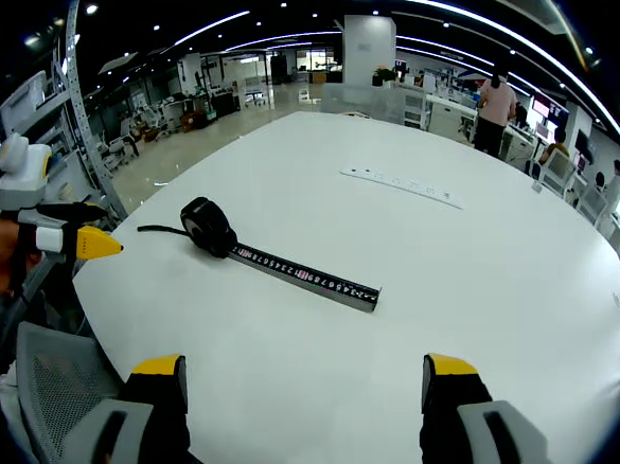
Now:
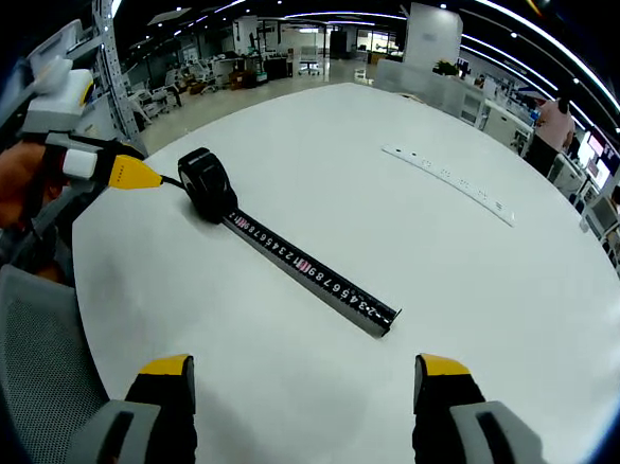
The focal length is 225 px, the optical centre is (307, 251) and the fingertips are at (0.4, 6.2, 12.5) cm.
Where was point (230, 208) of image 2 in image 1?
[232, 243]
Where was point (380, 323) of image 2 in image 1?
[369, 300]
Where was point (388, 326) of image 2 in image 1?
[375, 302]
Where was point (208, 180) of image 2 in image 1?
[213, 224]
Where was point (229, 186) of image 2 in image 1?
[229, 227]
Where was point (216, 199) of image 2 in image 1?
[221, 238]
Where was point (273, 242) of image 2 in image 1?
[275, 262]
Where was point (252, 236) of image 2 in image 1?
[257, 262]
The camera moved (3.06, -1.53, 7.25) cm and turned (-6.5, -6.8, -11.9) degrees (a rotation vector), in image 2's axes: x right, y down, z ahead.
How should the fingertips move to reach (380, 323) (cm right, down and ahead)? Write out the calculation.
Same point in image 1: (369, 300)
Lens distortion: small
Corrected for the turn = (369, 300) rotated by (6.5, 6.8, 11.9) degrees = (388, 290)
Shift in y = 290 - 323 = -33 px
Pixels from centre = 290 - 251 = 39 px
Depth = (focal length * move down - pixels from centre * move ahead) / shift = (225 * (-1.53) - 39 * 7.25) / (-33) = (-344.25 - 282.75) / (-33) = -627 / (-33) = 19.0 cm
Right of the camera ≈ 6.6 cm
Down from the camera ≈ 6.5 cm
From the fingertips = (right, down, depth) - fingertips = (6.6, 6.5, 19.0) - (0.4, 6.2, 12.5) = (6.2, 0.3, 6.5) cm
Between the fingers? no
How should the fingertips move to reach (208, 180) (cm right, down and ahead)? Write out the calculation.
Same point in image 1: (213, 224)
Lens distortion: too large to triangulate
Depth by eye ≈ 23.6 cm
Right of the camera ≈ -11.7 cm
Down from the camera ≈ -8.4 cm
From the fingertips = (right, down, depth) - fingertips = (-11.7, -8.4, 23.6) - (0.4, 6.2, 12.5) = (-12.1, -14.6, 11.1) cm
Between the fingers? no
